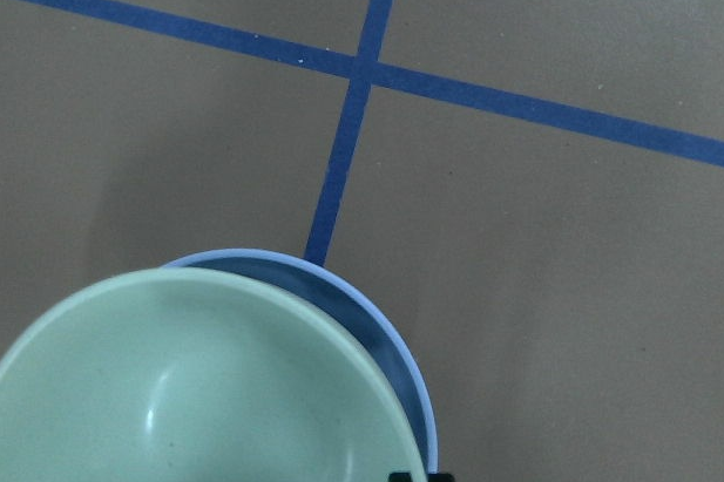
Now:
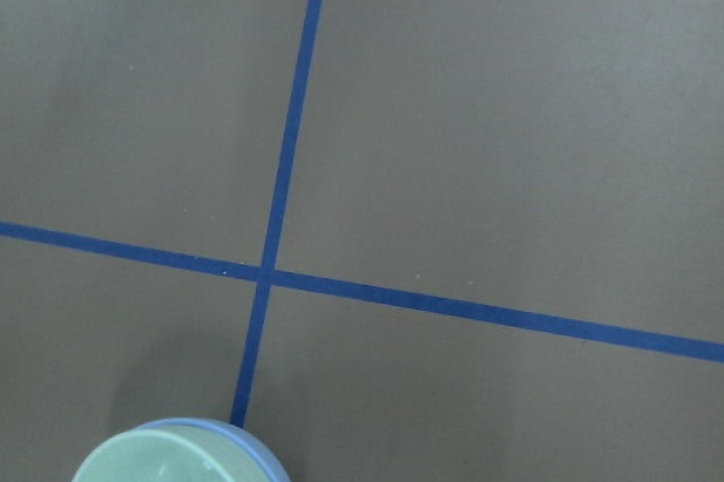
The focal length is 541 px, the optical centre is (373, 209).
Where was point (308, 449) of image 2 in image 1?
[410, 316]
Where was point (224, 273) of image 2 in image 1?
[301, 63]
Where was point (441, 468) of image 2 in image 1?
[601, 353]
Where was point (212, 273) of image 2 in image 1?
[283, 62]
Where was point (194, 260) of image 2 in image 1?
[254, 41]
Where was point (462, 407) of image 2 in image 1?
[642, 274]
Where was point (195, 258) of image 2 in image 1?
[256, 38]
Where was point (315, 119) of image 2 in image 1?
out of view
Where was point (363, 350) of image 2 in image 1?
[503, 186]
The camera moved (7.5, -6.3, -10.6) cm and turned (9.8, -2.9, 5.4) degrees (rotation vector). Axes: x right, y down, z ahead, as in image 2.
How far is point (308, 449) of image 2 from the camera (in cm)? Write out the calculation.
In image 1: (410, 316)
Lens distortion: small
Corrected for the turn = (410, 316) rotated by (-9.8, 2.9, -5.4) degrees = (455, 412)
Parallax in x = 455 − 308 = 147 px
Pixels from centre = 455 − 373 = 82 px
Depth = (focal length × move right − pixels from centre × move ahead) ÷ parallax = (541 × 7.5 − 82 × (-10.6)) ÷ 147 = (4057.5 − (-869.2)) ÷ 147 = 4926.7 ÷ 147 = 33.5 cm
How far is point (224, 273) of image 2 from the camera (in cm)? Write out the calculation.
In image 1: (301, 63)
Lens distortion: small
Corrected for the turn = (301, 63) rotated by (-9.8, 2.9, -5.4) degrees = (322, 165)
Parallax in y = 165 − 273 = -108 px
Pixels from centre = 165 − 209 = -44 px
Depth = (focal length × move down − pixels from centre × move ahead) ÷ parallax = (541 × (-6.3) − (-44) × (-10.6)) ÷ (-108) = (-3408.3 − 466.4) ÷ (-108) = -3874.7 ÷ (-108) = 35.9 cm
